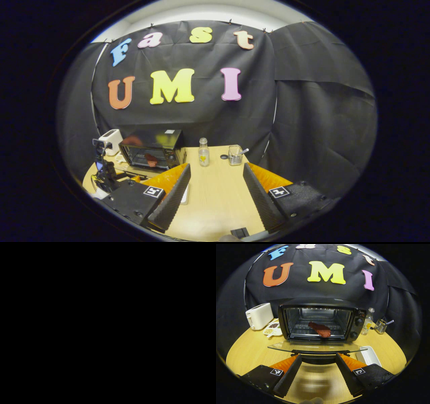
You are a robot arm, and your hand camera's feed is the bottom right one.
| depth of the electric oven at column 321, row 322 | 44.1 cm |
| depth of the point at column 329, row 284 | 55.4 cm |
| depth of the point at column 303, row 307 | 23.3 cm |
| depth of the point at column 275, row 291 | 48.4 cm |
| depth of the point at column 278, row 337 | 33.3 cm |
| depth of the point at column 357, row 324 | 26.7 cm |
